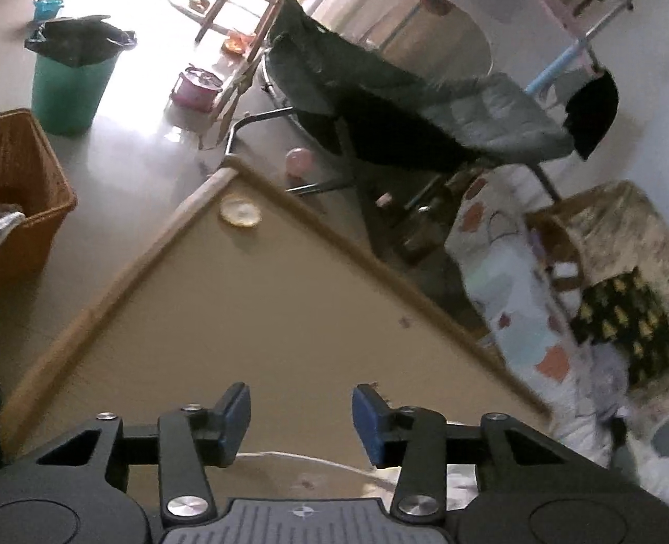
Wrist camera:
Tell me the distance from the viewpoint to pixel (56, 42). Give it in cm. About 59.7 cm.
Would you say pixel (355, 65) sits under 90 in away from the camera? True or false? True.
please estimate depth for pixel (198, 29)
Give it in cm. About 166.5 cm.
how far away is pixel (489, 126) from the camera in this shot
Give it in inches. About 39.9 in.
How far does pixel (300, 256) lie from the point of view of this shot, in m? About 0.335 m.
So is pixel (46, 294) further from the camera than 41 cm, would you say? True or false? True.
